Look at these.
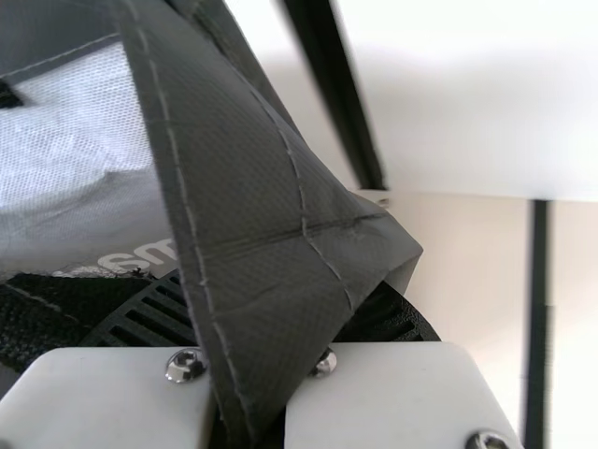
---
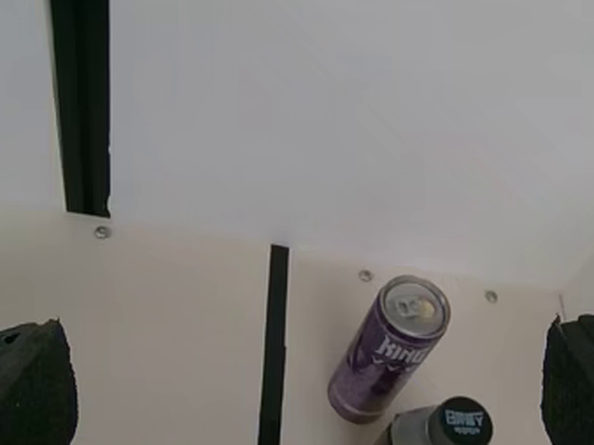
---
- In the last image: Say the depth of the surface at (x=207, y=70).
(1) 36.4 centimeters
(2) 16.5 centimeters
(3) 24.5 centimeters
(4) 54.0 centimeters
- (4) 54.0 centimeters
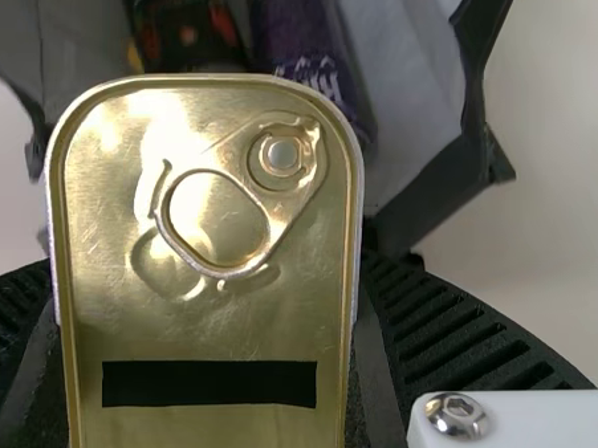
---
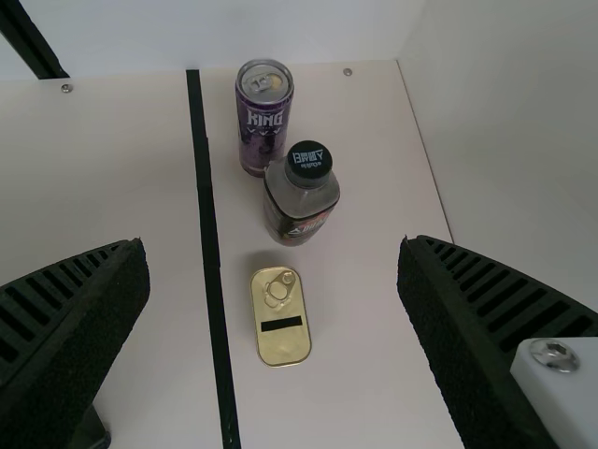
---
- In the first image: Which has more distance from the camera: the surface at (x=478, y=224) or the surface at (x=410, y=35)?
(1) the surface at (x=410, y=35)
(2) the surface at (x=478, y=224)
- (2) the surface at (x=478, y=224)
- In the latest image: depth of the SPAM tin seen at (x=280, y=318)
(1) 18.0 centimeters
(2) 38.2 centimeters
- (2) 38.2 centimeters
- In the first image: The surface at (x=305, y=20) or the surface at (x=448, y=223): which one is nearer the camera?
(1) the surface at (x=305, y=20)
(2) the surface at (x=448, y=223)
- (1) the surface at (x=305, y=20)
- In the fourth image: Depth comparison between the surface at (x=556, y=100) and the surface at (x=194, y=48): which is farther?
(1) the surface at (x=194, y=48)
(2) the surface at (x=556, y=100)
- (1) the surface at (x=194, y=48)
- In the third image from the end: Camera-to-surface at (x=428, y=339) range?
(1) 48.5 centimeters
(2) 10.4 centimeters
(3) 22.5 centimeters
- (1) 48.5 centimeters
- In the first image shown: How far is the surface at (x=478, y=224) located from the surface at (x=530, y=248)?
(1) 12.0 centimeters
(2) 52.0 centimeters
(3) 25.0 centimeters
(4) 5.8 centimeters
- (4) 5.8 centimeters
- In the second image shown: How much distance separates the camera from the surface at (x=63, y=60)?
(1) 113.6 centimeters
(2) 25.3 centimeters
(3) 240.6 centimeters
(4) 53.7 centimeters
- (4) 53.7 centimeters
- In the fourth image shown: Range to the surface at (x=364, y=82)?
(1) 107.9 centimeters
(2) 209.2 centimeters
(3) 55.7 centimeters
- (3) 55.7 centimeters
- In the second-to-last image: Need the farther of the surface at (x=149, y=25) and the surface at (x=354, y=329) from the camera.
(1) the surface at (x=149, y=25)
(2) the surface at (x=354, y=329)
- (1) the surface at (x=149, y=25)
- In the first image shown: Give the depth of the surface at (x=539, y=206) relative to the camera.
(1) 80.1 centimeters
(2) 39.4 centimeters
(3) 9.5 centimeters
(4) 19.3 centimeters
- (2) 39.4 centimeters
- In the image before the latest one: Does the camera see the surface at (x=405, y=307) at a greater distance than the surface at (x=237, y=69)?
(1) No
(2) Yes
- (1) No
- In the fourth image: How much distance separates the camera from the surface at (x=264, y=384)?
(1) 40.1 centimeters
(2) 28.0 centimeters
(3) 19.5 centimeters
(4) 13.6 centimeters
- (1) 40.1 centimeters
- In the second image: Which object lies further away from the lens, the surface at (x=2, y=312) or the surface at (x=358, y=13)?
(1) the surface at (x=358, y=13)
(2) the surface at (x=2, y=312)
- (2) the surface at (x=2, y=312)
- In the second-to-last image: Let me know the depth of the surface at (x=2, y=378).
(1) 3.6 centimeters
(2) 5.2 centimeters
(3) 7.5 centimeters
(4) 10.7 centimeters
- (3) 7.5 centimeters
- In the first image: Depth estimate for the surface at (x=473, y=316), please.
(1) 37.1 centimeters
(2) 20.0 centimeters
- (1) 37.1 centimeters
